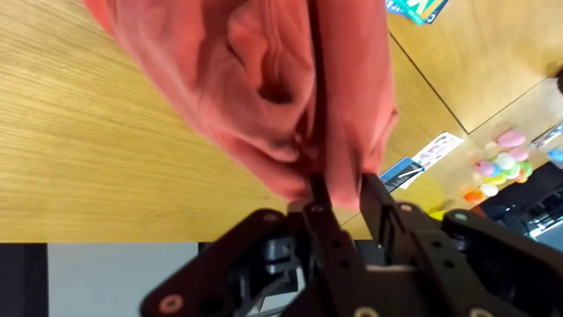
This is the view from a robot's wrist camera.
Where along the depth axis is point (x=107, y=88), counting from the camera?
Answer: 45.3 cm
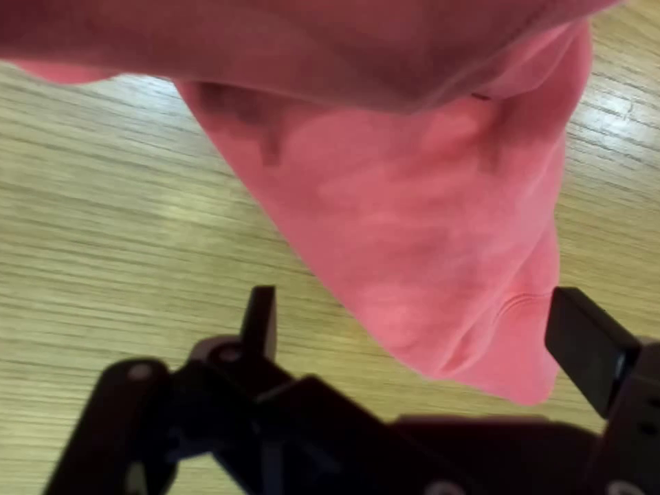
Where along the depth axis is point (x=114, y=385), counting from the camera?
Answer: 10.1 cm
